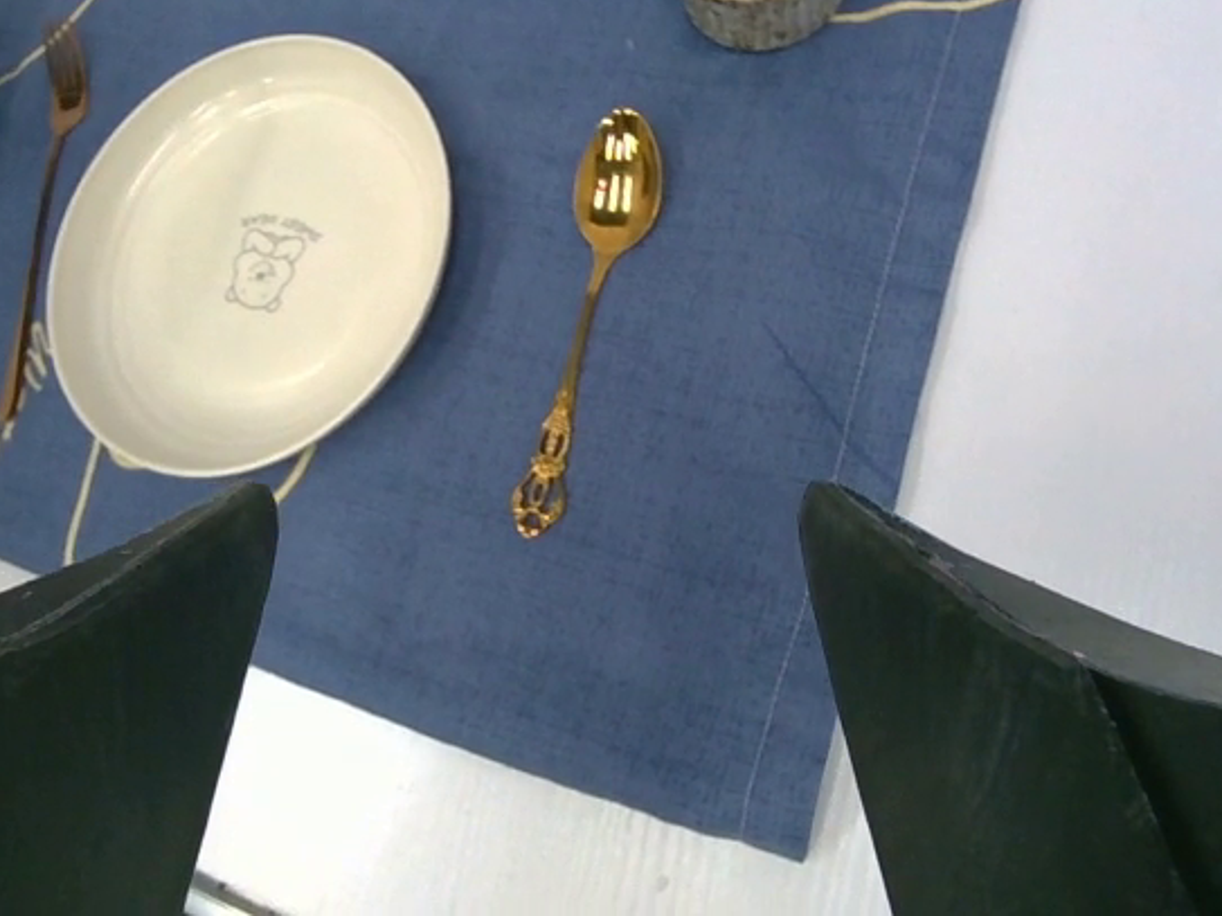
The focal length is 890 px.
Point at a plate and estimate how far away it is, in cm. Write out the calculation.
Position in the image: (250, 250)
Endpoints: (83, 423), (415, 90)
Size in the image = sqrt((415 - 83)**2 + (423 - 90)**2) = 470 px
Physical size ~ 20.0 cm
Depth = focal length * physical size / size in the image = 890 * 20.0 / 470 = 37.9 cm
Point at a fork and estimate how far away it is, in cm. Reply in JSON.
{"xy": [59, 39], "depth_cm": 47.6}
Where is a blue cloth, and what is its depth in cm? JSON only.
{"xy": [631, 656], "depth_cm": 30.0}
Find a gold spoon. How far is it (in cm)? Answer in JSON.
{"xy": [620, 172], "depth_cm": 33.2}
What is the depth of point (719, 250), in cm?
32.8
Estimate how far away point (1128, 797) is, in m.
0.07
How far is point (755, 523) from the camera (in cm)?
29.8
